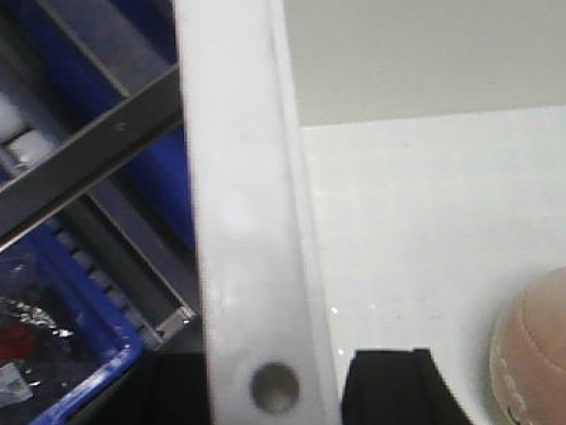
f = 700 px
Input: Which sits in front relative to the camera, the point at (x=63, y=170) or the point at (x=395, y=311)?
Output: The point at (x=395, y=311).
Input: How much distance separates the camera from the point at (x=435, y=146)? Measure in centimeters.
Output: ~34.0 cm.
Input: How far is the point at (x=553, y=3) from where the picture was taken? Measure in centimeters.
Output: ~26.5 cm.
